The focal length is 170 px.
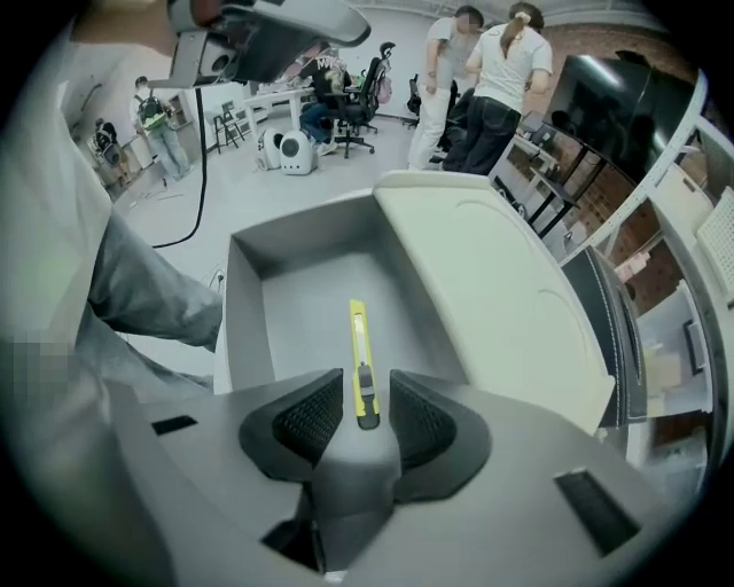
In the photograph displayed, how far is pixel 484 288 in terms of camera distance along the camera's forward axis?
0.329ft

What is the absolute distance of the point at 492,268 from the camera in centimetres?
10.7

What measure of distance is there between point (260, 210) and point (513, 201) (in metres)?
2.756

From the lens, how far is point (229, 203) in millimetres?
1251

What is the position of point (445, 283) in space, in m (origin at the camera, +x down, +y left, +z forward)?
(-0.005, -0.047, 0.101)

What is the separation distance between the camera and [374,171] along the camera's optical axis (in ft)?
5.309

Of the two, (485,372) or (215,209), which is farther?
(215,209)

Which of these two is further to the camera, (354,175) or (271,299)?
(354,175)

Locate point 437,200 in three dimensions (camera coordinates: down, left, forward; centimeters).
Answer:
(-8.0, -6.0, 13.5)

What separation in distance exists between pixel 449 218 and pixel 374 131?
3572 mm

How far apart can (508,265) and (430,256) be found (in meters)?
0.066

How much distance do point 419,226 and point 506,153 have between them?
1919 mm

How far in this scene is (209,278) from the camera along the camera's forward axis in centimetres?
89.3

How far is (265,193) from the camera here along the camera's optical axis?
1.321 meters

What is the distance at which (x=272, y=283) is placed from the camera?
0.577ft

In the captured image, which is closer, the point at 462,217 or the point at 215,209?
the point at 462,217

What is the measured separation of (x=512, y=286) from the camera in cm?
10.2

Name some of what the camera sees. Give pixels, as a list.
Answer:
- yellow utility knife (360,367)
- open grey box (247,308)
